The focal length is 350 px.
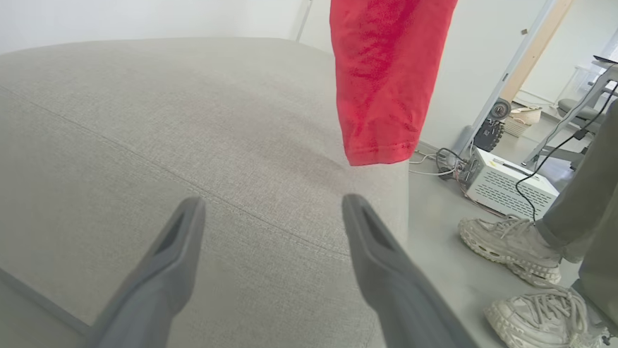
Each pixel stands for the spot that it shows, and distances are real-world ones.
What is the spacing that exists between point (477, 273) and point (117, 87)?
993 millimetres

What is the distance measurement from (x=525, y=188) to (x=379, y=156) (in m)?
1.238

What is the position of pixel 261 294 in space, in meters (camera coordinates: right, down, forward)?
(-0.040, 0.104, 0.290)

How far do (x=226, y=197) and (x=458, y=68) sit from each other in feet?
4.731

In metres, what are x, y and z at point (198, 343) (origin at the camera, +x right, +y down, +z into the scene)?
(-0.106, 0.164, 0.319)

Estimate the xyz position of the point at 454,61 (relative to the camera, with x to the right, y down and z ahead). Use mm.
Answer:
(604, -465, 1472)

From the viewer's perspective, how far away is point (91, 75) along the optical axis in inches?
14.47

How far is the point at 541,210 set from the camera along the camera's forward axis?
132.7 centimetres

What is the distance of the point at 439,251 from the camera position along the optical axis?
3.312ft

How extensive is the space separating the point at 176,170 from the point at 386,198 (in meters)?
0.217

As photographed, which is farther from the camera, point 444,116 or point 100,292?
point 444,116

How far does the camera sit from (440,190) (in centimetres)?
142.2

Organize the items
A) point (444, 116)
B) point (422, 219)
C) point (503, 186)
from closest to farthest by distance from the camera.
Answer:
point (422, 219) → point (503, 186) → point (444, 116)

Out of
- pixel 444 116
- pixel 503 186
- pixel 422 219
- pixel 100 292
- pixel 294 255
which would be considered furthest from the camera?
pixel 444 116

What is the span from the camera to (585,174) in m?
0.769

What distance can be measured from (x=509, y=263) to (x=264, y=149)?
3.263 ft

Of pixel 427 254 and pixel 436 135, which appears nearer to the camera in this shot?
pixel 427 254

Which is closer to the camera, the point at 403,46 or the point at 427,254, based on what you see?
the point at 403,46

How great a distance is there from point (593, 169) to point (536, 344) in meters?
0.388

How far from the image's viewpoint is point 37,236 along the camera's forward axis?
0.336 metres

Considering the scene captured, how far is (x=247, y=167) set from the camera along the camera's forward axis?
326 mm

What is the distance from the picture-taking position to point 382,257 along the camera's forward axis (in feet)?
0.269

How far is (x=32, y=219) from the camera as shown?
0.331 metres
